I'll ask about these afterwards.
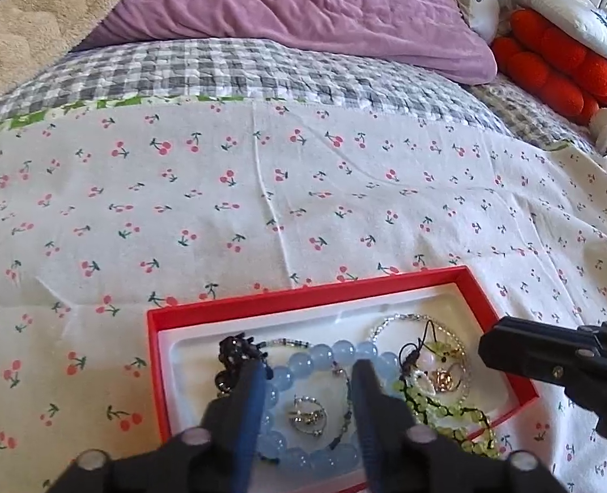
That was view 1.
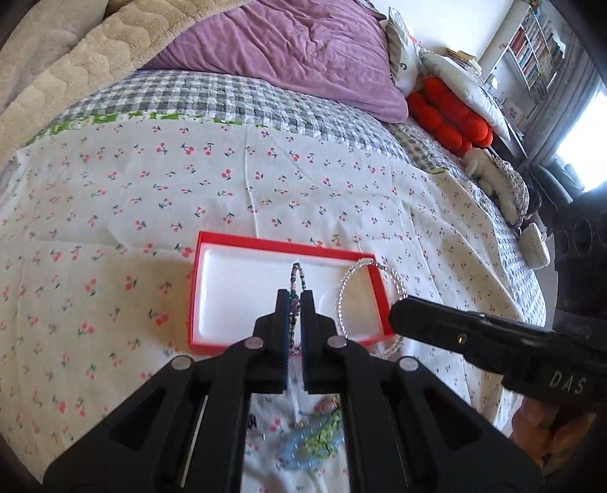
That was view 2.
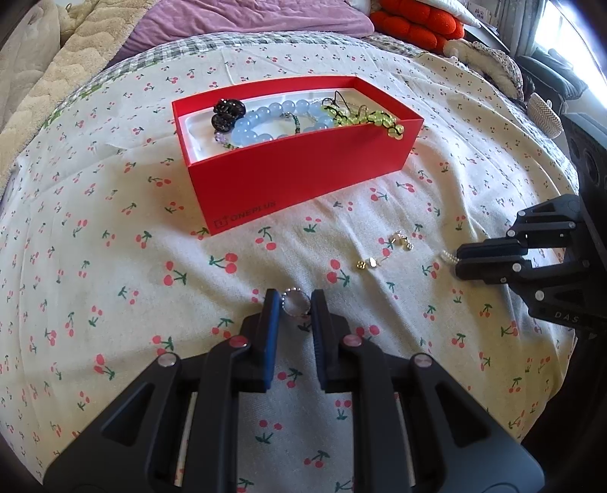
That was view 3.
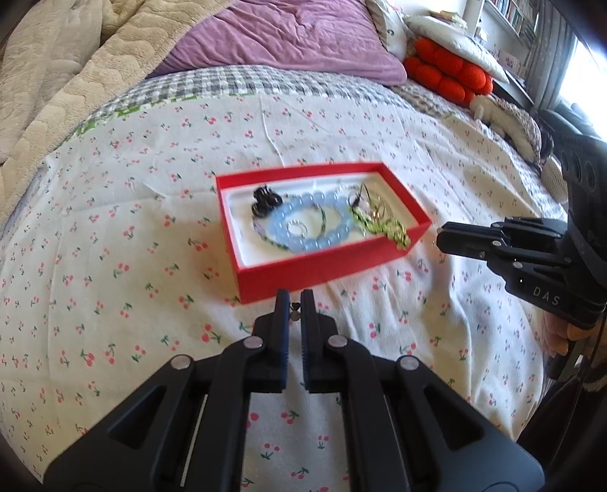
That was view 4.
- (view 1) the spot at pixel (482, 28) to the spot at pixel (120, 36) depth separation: 8.3 inches
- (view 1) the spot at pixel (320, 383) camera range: 5.8 inches
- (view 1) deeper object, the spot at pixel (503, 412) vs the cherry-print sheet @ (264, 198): The cherry-print sheet @ (264, 198)
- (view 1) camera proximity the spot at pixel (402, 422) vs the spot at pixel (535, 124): The spot at pixel (402, 422)
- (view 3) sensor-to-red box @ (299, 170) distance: 5.3 inches
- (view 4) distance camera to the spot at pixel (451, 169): 13.9 inches
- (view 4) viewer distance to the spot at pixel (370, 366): 2.6 inches
